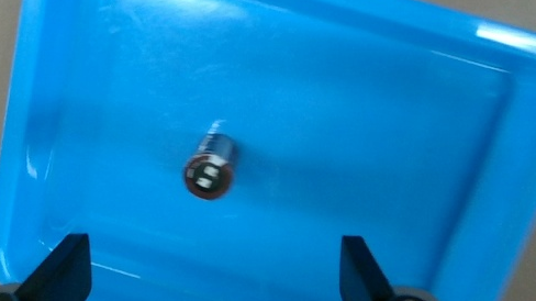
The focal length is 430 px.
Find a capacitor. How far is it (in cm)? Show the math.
Position in the image: (210, 166)
Endpoints: (192, 156), (233, 176)
Size in the image = √((233 − 192)² + (176 − 156)²) = 46 px
Physical size ≈ 2.7 cm
Distance from the camera = focal length × physical size / size in the image = 430 × 2.7 / 46 = 25.2 cm
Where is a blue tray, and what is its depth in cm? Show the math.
Position in the image: (408, 124)
Endpoints: (9, 95), (525, 237)
Size in the image = √((525 − 9)² + (237 − 95)²) = 535 px
Physical size ≈ 33.2 cm
Distance from the camera = focal length × physical size / size in the image = 430 × 33.2 / 535 = 26.7 cm
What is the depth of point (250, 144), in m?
0.291
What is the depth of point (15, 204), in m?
0.286
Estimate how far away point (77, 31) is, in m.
0.282
